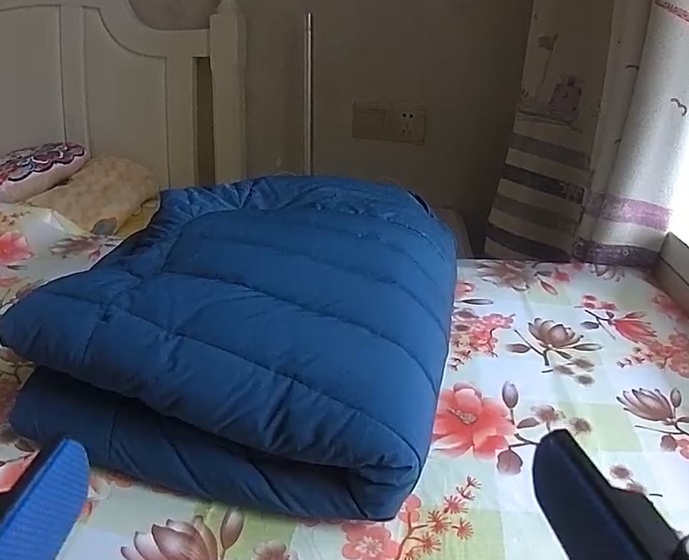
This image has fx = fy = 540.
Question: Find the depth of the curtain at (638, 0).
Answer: 495 mm

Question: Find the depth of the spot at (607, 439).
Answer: 347 mm

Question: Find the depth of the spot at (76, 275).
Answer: 319 mm

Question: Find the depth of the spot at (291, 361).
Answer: 272 mm

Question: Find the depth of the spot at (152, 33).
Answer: 1205 mm

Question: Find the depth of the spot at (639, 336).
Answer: 483 mm

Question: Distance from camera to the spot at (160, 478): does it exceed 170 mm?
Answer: Yes

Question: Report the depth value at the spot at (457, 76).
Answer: 1203 mm

